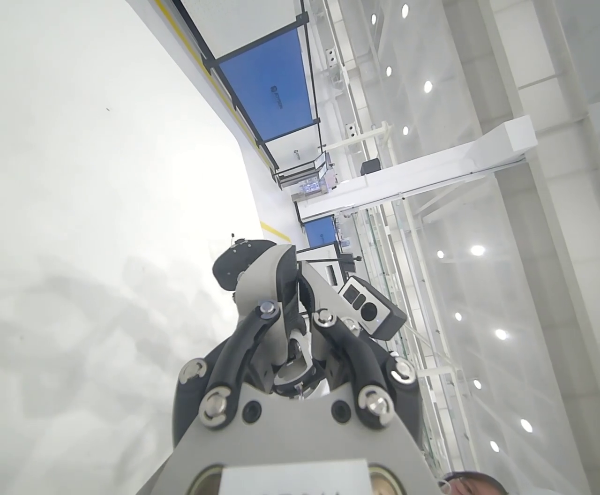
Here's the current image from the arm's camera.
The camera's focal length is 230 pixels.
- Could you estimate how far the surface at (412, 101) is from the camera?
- 3.25 m
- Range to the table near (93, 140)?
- 0.21 m
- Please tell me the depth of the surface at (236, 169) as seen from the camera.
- 0.57 m
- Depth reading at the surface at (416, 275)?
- 4.25 m
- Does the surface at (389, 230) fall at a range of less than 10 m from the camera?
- yes
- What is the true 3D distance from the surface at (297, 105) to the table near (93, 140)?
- 2.84 m
